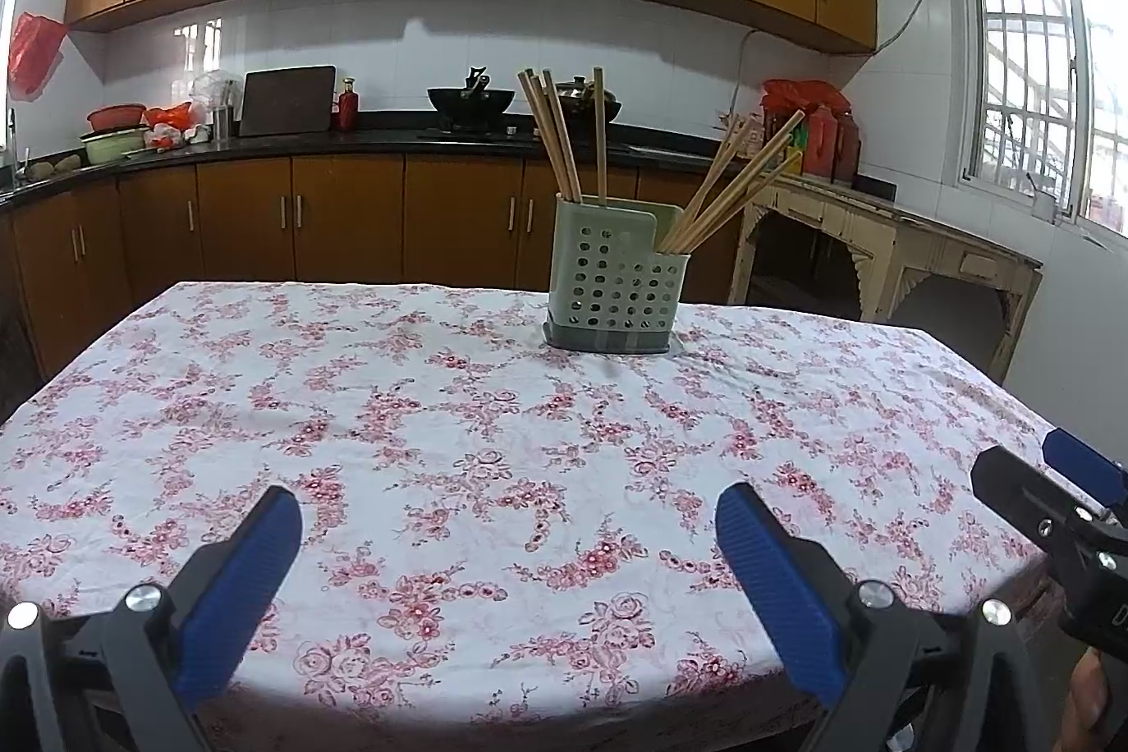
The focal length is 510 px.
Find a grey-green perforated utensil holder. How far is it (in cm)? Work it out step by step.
Pixel: (615, 292)
Endpoints: (551, 270), (683, 282)
Size in the image = sqrt((683 - 551)^2 + (282 - 270)^2) = 133 px
Physical size: about 13.0 cm
Distance from the camera = focal length * physical size / size in the image = 510 * 13.0 / 133 = 49.8 cm
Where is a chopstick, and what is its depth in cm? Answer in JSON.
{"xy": [738, 188], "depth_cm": 39.8}
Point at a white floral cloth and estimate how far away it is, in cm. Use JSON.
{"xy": [510, 592], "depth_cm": 23.0}
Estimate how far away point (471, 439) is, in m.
0.34
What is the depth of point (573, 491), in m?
0.30
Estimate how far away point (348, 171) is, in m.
1.46
